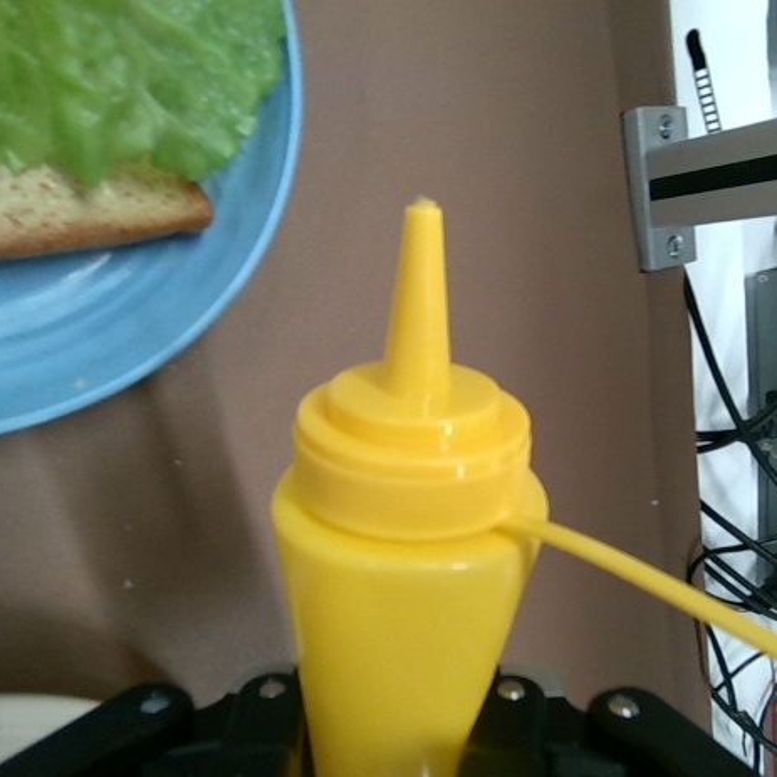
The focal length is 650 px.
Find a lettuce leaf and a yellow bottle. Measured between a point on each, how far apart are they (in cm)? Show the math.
Lettuce leaf: pixel (78, 88), depth ≈ 14.6 cm
Yellow bottle: pixel (406, 578), depth ≈ 8.8 cm
Offset across the image ≈ 12.4 cm
Depth offset = 14.6 - 8.8 = 5.8 cm
Straight-line distance = √(offset across the image² + depth offset²) = √(12.4² + 5.8²) = 13.7 cm
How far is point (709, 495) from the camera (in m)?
0.41
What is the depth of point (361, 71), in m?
0.23
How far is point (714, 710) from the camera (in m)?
0.44
